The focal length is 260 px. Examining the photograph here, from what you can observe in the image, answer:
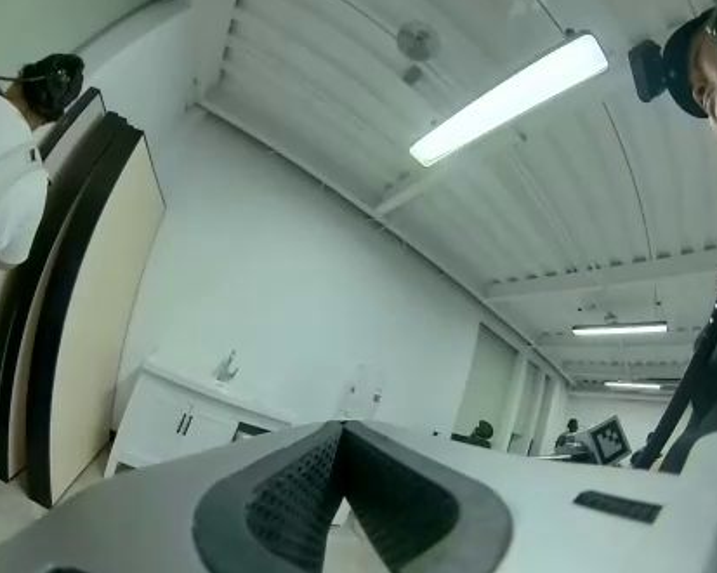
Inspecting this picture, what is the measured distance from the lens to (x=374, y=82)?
5.244 ft

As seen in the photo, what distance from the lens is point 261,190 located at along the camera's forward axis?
2.222 m

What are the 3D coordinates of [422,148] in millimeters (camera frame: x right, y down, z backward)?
(414, -879, -1560)

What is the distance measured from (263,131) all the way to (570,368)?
657.9cm

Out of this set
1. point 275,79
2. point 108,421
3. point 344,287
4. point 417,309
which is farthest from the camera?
point 417,309

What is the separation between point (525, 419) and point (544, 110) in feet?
17.204

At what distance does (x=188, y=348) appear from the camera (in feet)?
5.631

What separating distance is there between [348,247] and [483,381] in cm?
300.7

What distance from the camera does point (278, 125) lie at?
2.174m

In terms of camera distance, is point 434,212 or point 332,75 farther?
point 434,212

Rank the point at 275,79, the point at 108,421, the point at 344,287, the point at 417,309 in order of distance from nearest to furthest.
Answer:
1. the point at 108,421
2. the point at 275,79
3. the point at 344,287
4. the point at 417,309

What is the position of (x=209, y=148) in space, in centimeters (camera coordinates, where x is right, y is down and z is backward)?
(-131.8, -125.6, -200.6)

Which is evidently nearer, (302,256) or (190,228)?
(190,228)

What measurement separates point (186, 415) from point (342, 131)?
2420 mm

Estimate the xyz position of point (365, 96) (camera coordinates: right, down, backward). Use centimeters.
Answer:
(6.7, -141.4, -172.4)

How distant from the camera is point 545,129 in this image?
142.7 centimetres

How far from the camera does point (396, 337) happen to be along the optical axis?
277.9 centimetres

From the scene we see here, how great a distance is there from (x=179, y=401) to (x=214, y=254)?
1160 mm

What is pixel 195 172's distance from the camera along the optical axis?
1917 mm

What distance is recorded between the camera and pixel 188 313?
1759mm

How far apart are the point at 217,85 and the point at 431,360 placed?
3632 millimetres

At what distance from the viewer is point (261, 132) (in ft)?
6.839

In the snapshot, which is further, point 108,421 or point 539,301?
point 539,301
